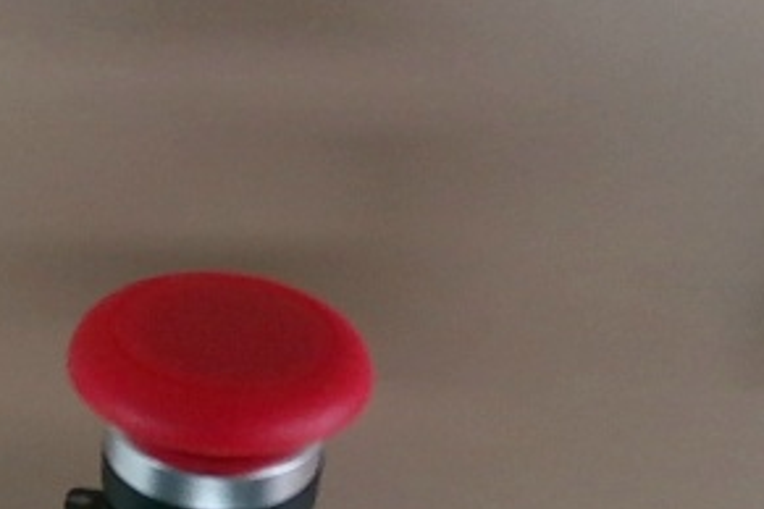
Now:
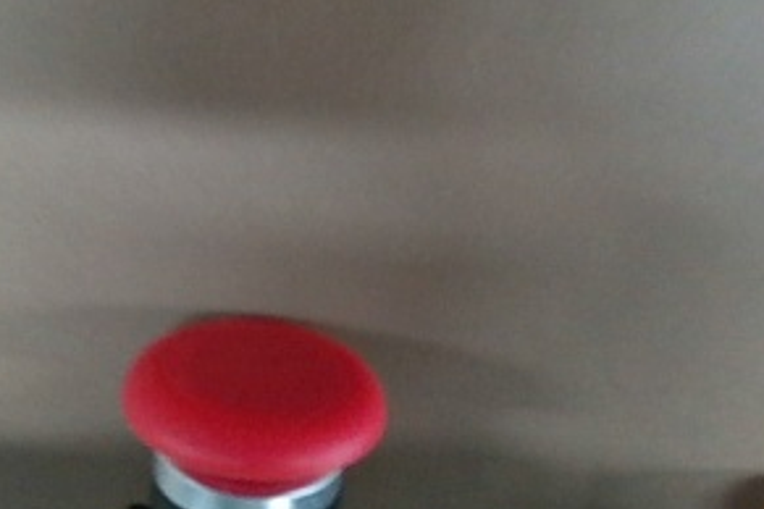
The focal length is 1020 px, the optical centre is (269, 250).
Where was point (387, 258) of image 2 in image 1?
[691, 53]
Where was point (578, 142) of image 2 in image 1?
out of view
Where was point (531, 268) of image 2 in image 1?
out of view
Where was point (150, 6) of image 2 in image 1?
out of view
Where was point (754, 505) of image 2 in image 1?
out of view
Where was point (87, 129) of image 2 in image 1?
out of view
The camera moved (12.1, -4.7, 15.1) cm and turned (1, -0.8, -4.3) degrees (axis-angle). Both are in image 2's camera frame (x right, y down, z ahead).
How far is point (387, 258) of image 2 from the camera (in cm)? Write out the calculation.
Match in image 1: (691, 53)
Lens distortion: small
Corrected for the turn = (691, 53) rotated by (-1, 0.8, 4.3) degrees = (719, 103)
Shift in x = 719 - 387 = 332 px
Pixels from centre = 719 - 269 = 450 px
Depth = (focal length * move right - pixels from centre * move ahead) / shift = (1020 * 12.1 - 450 * 15.1) / 332 = (12342 - 6795) / 332 = 5547 / 332 = 16.7 cm
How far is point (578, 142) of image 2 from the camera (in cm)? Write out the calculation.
Match in image 1: out of view, so can't triangulate
Depth ≈ 15.3 cm
